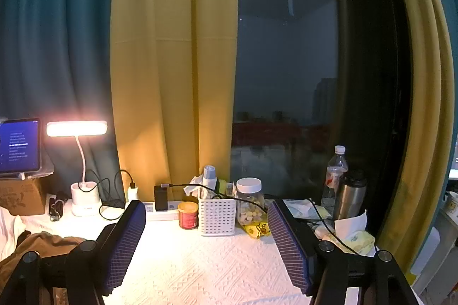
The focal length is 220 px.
Q1. In a per-half count of items, which half's total, right or left, does the dark brown garment near (54, 247) add to?
A1. Left.

Q2. If I flick the dark brown garment near (54, 247) sideways toward whichever left-or-right border of the image is closest, does it go right or left?
A2. Left.

